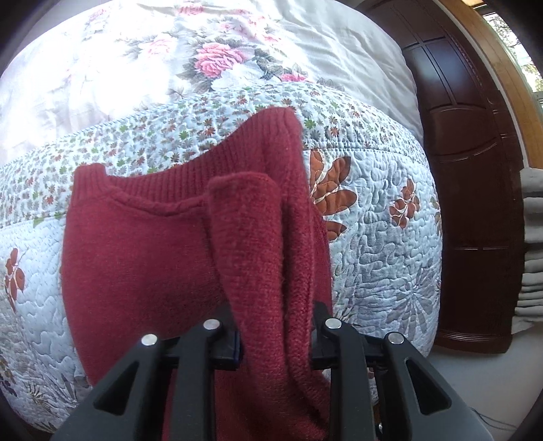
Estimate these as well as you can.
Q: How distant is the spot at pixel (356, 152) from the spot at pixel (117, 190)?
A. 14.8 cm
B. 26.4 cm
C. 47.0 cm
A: B
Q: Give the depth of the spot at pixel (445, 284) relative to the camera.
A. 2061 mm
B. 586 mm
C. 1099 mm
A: B
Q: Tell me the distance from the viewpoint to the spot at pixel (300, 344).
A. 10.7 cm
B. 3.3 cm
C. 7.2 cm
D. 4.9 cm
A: C
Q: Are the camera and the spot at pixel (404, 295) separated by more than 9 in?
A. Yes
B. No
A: A
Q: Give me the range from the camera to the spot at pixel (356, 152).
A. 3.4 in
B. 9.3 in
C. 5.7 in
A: B
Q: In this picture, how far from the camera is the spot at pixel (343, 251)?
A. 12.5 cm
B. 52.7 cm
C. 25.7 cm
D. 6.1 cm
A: C
